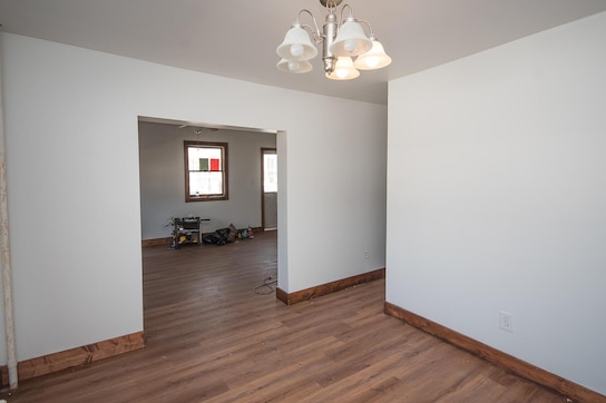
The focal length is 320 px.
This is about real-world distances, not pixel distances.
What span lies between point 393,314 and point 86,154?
316 cm

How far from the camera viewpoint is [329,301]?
373 cm

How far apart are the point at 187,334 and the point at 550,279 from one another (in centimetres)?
298

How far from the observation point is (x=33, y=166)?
2298mm

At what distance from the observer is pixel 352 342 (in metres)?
2.82

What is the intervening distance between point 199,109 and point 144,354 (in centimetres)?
217

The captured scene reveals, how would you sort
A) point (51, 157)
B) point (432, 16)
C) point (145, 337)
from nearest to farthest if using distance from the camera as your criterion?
1. point (432, 16)
2. point (51, 157)
3. point (145, 337)

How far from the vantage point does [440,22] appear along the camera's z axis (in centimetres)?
198

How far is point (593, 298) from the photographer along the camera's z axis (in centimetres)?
197

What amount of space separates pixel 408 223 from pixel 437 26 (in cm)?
178

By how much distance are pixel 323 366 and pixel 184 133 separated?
19.6 feet

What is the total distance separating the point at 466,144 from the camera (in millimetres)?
2600

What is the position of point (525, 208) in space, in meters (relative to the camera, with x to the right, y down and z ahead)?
(1.61, 0.05, 2.26)

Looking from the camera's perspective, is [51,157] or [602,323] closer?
[602,323]

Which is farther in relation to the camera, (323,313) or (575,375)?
(323,313)

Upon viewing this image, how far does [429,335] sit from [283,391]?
1.50 meters

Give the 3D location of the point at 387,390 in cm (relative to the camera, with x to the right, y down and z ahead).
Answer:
(58, 130, 218)

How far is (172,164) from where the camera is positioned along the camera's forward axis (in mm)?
6913

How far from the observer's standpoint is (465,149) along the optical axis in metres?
2.61

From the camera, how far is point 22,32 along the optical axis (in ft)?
7.15

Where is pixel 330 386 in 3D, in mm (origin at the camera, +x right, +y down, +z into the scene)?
(193, 1295, 2222)

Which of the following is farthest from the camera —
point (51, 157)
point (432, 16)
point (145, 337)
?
point (145, 337)

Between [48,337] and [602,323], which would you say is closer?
[602,323]
